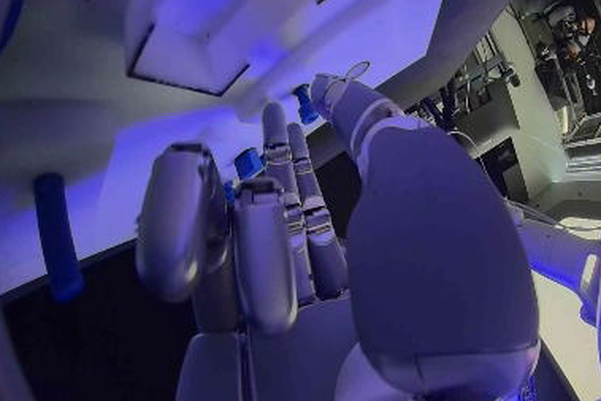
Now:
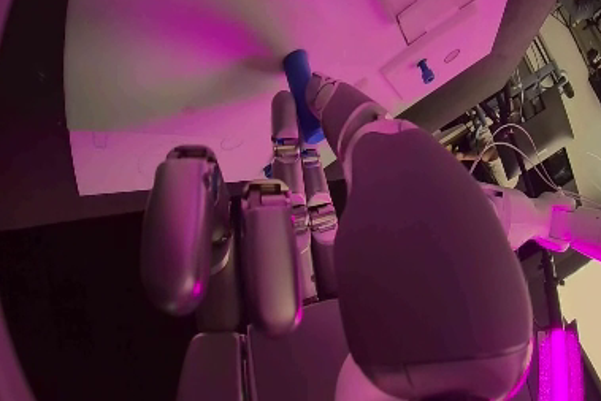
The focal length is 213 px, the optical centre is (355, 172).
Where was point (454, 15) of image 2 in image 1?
[344, 8]
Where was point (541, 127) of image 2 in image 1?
[486, 119]
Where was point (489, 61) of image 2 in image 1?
[426, 62]
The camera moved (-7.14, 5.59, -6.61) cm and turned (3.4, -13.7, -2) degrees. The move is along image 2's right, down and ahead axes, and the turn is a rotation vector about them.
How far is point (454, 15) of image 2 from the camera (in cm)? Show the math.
Same point in image 1: (344, 8)
Lens distortion: too large to triangulate
Estimated depth ~ 16.6 cm
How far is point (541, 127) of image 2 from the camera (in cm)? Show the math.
Same point in image 1: (486, 119)
Lens distortion: too large to triangulate
Estimated depth ~ 114.5 cm
